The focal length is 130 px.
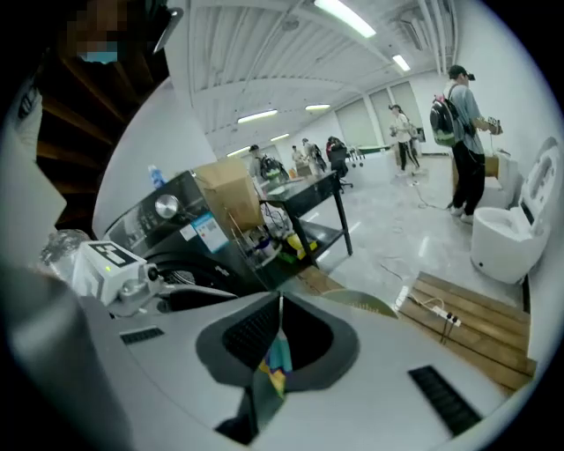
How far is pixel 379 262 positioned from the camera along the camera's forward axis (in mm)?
1051

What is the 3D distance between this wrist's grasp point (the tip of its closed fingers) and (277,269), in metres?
1.063

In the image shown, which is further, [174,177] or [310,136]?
[310,136]

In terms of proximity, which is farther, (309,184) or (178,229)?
(309,184)

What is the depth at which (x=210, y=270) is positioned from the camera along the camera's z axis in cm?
40.4

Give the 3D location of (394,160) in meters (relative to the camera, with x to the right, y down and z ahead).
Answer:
(2.419, -1.456, 2.247)

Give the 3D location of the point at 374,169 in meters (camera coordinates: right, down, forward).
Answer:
(1.942, -1.230, 2.398)

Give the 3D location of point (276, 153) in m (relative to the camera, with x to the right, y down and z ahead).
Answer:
(-0.333, -2.988, 5.009)

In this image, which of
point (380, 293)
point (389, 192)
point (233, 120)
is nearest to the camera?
point (380, 293)

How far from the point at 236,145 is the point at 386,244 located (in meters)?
5.504

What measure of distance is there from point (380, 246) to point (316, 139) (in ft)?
16.805

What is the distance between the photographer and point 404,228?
120.8 centimetres

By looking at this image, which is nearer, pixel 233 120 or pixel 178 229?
pixel 178 229

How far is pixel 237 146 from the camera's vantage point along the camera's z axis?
452.5 cm

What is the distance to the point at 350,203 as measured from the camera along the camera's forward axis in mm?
2277

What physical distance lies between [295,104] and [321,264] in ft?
15.433

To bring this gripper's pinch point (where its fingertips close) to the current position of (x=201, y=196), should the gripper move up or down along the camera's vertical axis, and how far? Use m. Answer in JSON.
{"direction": "up", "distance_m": 0.141}

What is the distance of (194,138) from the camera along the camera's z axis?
1468 mm

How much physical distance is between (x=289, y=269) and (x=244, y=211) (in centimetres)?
59.3

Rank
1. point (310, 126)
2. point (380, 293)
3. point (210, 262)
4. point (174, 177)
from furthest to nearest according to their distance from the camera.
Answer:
point (310, 126), point (380, 293), point (210, 262), point (174, 177)

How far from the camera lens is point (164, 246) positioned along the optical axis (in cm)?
31.5

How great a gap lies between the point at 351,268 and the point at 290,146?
537.7cm

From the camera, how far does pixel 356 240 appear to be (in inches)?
56.39

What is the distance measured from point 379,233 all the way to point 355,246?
0.337 meters

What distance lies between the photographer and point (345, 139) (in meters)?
4.367

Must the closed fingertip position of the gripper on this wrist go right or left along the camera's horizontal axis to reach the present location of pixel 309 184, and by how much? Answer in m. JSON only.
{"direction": "right", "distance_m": 0.176}

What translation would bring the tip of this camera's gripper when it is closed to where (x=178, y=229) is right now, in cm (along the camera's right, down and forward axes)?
(-30.2, -4.5, 22.1)
